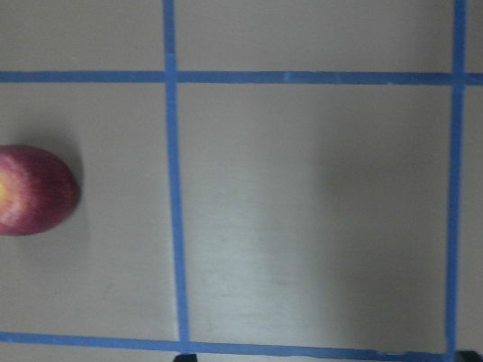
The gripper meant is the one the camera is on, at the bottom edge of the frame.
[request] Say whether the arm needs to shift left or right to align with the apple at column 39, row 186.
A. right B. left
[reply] B. left
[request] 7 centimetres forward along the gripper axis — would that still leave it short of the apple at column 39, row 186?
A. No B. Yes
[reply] B. Yes
